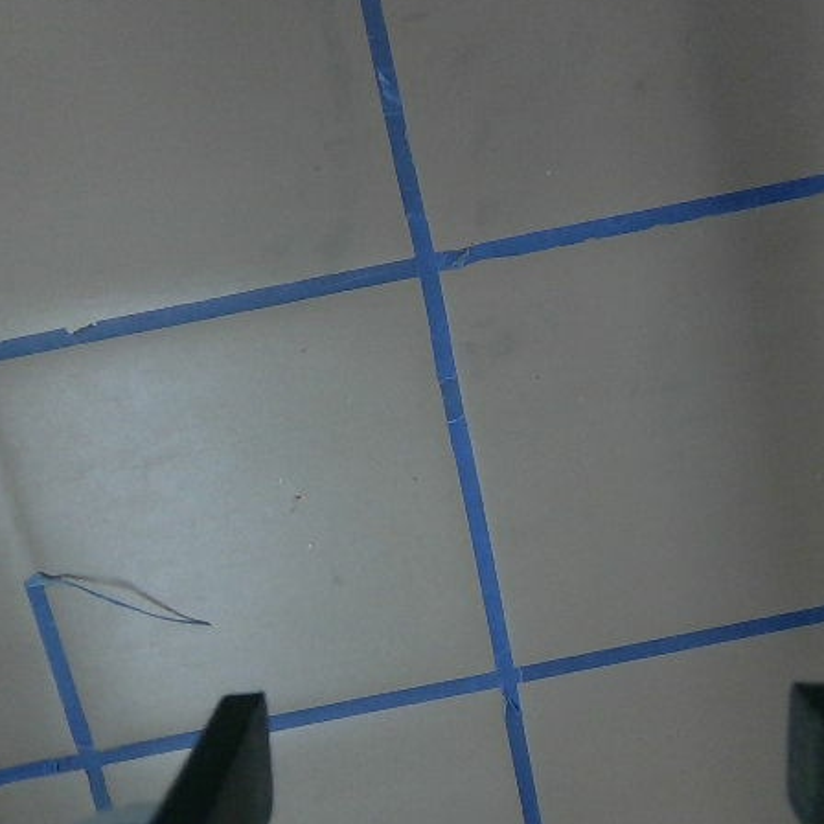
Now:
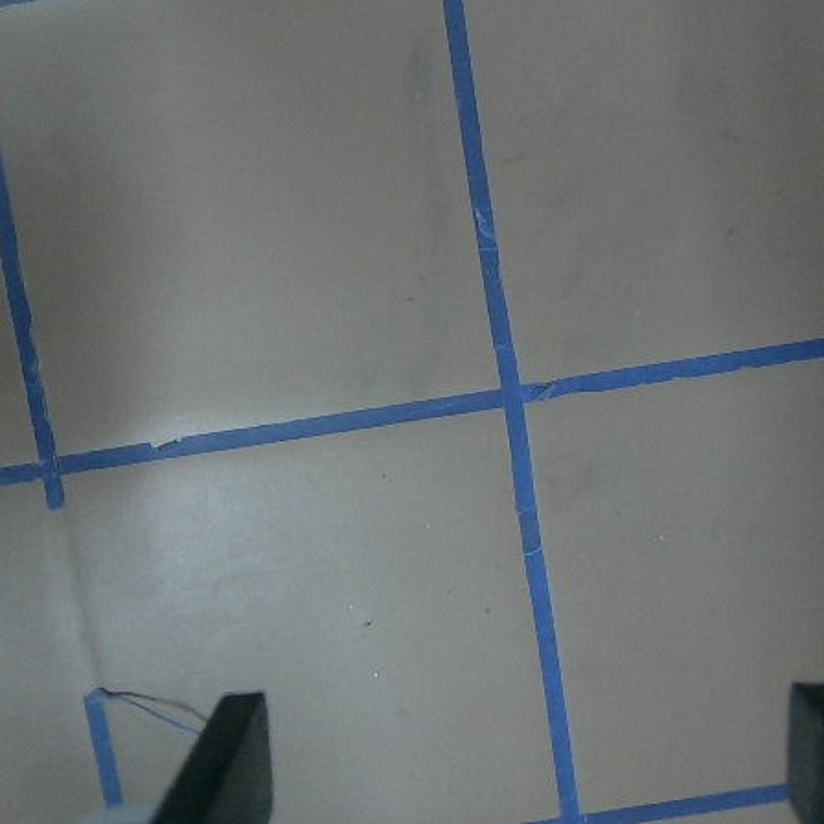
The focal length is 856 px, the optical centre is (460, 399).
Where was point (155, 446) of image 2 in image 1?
[70, 331]
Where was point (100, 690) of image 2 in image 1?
[39, 574]
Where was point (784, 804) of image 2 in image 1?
[708, 648]
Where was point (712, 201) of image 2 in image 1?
[620, 53]
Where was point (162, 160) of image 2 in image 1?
[50, 33]
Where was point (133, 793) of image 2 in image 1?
[83, 671]
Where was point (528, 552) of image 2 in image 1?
[451, 420]
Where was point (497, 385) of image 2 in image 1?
[411, 254]
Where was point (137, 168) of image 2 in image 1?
[24, 43]
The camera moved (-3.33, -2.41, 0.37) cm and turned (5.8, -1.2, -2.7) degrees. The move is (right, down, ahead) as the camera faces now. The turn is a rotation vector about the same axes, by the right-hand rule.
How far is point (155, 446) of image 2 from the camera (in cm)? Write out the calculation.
Match in image 1: (70, 331)
Lens distortion: small
With the camera's turn undone = (70, 331) rotated by (-5.8, 1.2, 2.7) degrees = (94, 400)
Disparity in x = 94 − 155 = -61 px
Pixels from centre = 94 − 460 = -366 px
Depth = (focal length × move right − pixels from centre × move ahead) / disparity = (856 × (-3.33) − (-366) × 0.37) / (-61) = (-2850.48 − (-135.42)) / (-61) = -2715.06 / (-61) = 44.5 cm
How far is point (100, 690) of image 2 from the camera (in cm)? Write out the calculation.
Match in image 1: (39, 574)
Lens distortion: small
With the camera's turn undone = (39, 574) rotated by (-5.8, 1.2, 2.7) degrees = (41, 644)
Disparity in x = 41 − 100 = -59 px
Pixels from centre = 41 − 460 = -419 px
Depth = (focal length × move right − pixels from centre × move ahead) / disparity = (856 × (-3.33) − (-419) × 0.37) / (-59) = (-2850.48 − (-155.03)) / (-59) = -2695.45 / (-59) = 45.7 cm
